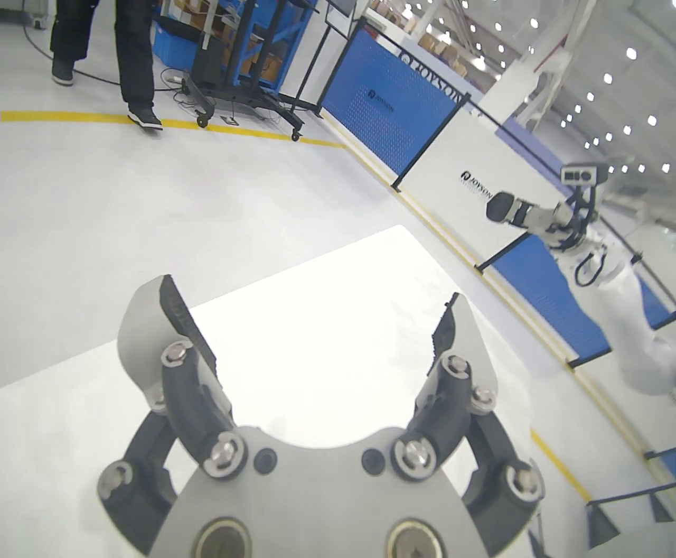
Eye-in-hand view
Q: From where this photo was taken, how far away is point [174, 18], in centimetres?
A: about 230.2 cm
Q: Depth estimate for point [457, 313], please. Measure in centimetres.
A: about 10.5 cm
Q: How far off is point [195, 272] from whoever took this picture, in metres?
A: about 1.039 m
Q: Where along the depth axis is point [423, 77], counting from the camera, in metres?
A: about 2.629 m
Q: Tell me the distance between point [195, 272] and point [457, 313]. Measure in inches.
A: about 43.4 in
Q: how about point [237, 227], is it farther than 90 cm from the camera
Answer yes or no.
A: yes
